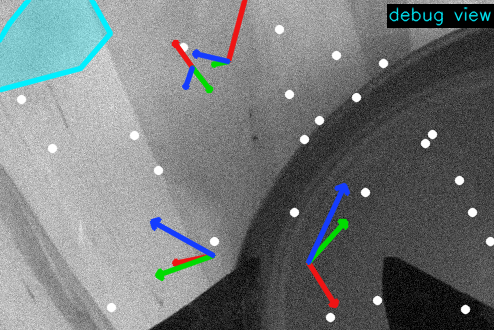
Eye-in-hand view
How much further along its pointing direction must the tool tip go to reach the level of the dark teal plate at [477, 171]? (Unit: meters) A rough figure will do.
0.04
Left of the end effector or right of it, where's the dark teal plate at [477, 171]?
right
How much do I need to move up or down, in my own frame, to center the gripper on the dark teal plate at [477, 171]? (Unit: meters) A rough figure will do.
0.02 up
